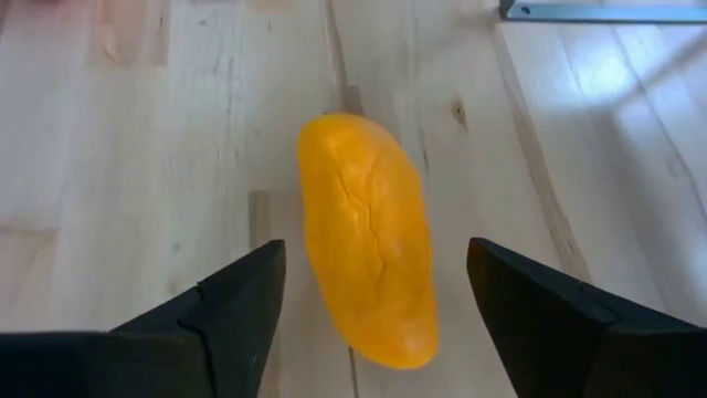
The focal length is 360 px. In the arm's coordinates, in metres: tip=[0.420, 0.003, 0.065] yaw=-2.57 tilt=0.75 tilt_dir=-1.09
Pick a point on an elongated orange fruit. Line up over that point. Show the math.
Elongated orange fruit: pixel (370, 237)
Where the gripper would land: (374, 274)
Offset right in the picture ≈ -0.001 m
Offset up in the picture ≈ 0.014 m
Picture right, in the arm's axes = (cos(yaw), sin(yaw)) = (cos(-2.57), sin(-2.57)) = (-0.841, -0.541)
Picture up, in the arm's axes = (-sin(yaw), cos(yaw)) = (0.541, -0.841)
Move = offset right * picture right + offset up * picture up = -0.001 * (-0.841, -0.541) + 0.014 * (0.541, -0.841) = (0.008, -0.011) m
Target = tip + move = (0.420, 0.003) + (0.008, -0.011) = (0.428, -0.008) m
Length of the move = sqrt(0.008^2 + (-0.011)^2) = 0.014 m
Lined up already (within 0.02 m)? 0.014 < 0.02, so yes
